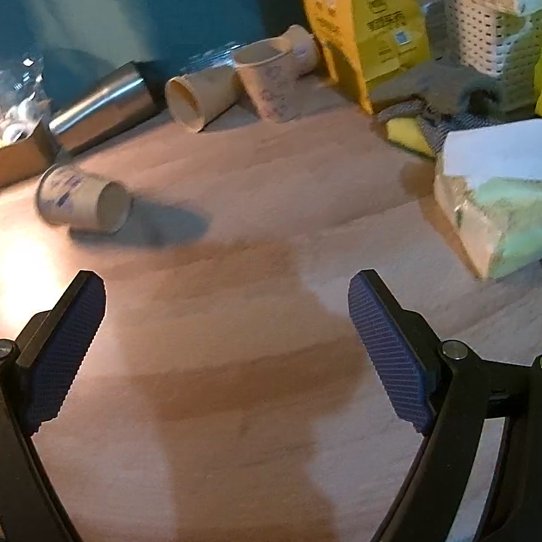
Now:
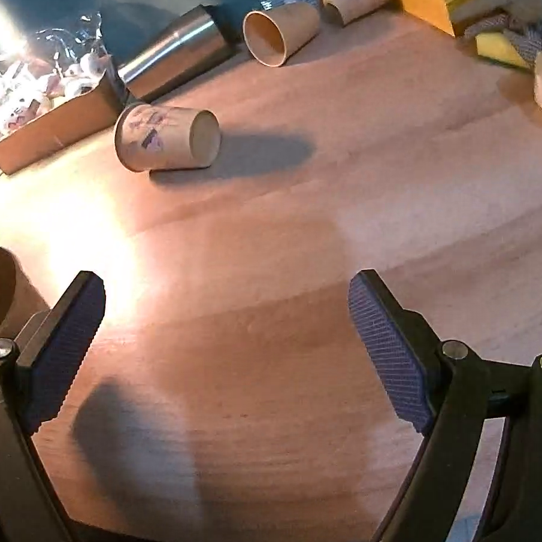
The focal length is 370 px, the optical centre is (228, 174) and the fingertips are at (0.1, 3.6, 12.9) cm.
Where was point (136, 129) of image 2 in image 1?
[55, 188]
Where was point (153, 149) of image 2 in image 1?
[65, 210]
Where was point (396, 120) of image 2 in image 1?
[290, 206]
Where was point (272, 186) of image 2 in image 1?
[165, 262]
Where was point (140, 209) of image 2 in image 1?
[59, 264]
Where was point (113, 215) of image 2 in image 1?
[39, 265]
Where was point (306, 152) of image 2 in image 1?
[202, 230]
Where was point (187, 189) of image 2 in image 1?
[96, 253]
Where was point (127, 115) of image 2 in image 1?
[50, 174]
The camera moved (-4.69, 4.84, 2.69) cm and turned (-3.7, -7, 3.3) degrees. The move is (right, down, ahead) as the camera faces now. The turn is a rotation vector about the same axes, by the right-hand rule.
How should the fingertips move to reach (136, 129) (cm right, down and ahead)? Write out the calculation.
In image 1: (55, 188)
Lens distortion: too large to triangulate
Depth ≈ 33.7 cm
Right of the camera ≈ -8.6 cm
Down from the camera ≈ -4.3 cm
Offset = (right, down, depth) - fingertips = (-8.6, -4.3, 33.7) - (0.1, 3.6, 12.9) = (-8.7, -7.9, 20.8) cm
Between the fingers? no
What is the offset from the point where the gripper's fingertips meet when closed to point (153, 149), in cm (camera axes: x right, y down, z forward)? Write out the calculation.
In image 1: (65, 210)
Lens distortion: too large to triangulate
Depth ≈ 33.3 cm
Right of the camera = (x - centre x) · depth / focal length = (153 - 228) · 33.3 / 370 = -6.8 cm
Down from the camera = (y - centre y) · depth / focal length = (149 - 174) · 33.3 / 370 = -2.2 cm
Offset = (right, down, depth) - fingertips = (-6.8, -2.2, 33.3) - (0.1, 3.6, 12.9) = (-6.9, -5.8, 20.4) cm
Between the fingers? no
